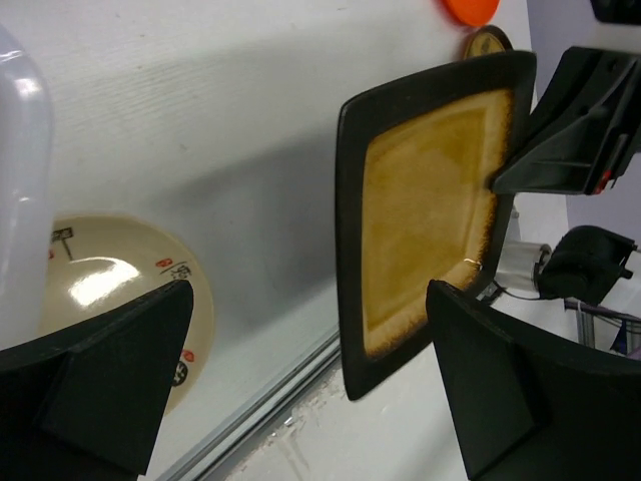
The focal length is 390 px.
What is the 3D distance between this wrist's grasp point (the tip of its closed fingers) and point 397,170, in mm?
93

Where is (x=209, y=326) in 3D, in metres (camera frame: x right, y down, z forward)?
(-0.084, 0.059, 0.289)

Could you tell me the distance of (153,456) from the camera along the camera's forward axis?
0.930 ft

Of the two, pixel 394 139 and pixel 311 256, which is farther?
pixel 311 256

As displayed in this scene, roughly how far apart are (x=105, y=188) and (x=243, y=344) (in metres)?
0.158

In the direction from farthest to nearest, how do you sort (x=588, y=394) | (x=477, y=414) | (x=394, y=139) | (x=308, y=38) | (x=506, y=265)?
(x=506, y=265), (x=308, y=38), (x=394, y=139), (x=477, y=414), (x=588, y=394)

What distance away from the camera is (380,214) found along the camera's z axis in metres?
0.208

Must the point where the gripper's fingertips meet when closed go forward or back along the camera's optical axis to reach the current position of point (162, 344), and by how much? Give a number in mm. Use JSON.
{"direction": "back", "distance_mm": 26}

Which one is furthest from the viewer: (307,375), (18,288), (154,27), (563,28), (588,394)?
(563,28)

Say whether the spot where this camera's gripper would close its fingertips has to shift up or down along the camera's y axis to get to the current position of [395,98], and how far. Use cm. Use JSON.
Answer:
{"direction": "up", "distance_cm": 8.4}

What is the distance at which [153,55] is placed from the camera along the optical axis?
0.255 m

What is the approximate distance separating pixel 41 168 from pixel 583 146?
1.065ft

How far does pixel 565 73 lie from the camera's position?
28.7 centimetres

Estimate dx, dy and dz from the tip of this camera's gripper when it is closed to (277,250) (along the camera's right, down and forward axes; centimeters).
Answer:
(-3.3, -1.3, 18.6)

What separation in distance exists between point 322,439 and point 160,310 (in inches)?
12.69

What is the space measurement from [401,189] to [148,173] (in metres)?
0.167

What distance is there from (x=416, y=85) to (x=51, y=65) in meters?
0.204

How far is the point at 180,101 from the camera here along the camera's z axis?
269mm

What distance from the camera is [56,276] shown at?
0.229 meters

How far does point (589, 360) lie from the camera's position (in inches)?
2.81

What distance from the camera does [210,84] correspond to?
28.1 cm

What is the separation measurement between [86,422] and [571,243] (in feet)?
1.687

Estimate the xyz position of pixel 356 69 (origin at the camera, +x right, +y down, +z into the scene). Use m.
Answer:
(0.031, -0.168, 0.370)

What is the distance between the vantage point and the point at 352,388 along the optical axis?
0.757ft

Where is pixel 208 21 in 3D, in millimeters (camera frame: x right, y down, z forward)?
(-81, -160, 276)

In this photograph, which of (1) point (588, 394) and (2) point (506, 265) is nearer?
(1) point (588, 394)
